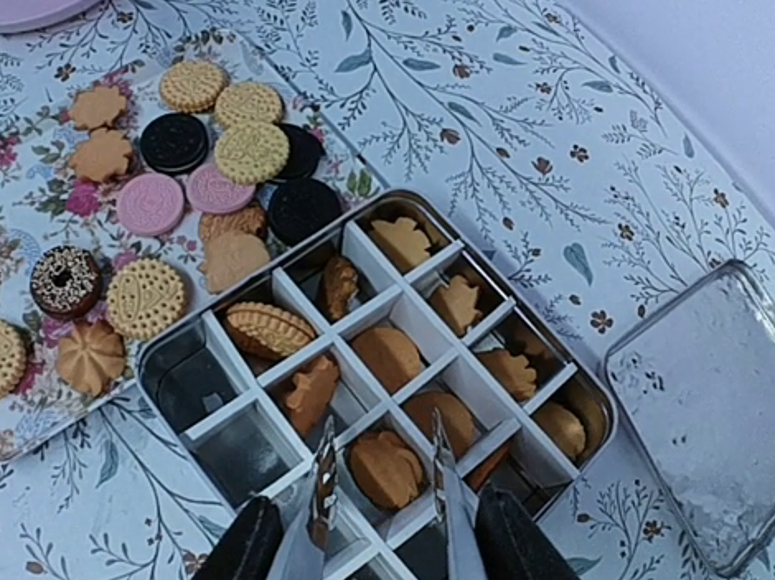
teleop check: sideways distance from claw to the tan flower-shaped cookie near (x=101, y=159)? Left 17.5 cm
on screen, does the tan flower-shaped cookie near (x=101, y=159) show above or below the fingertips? Above
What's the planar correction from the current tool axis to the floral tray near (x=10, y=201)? Left 24.2 cm, down 3.3 cm
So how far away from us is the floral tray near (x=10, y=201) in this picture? 32.2 cm
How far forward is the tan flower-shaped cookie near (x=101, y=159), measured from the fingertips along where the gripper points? 25.9 cm
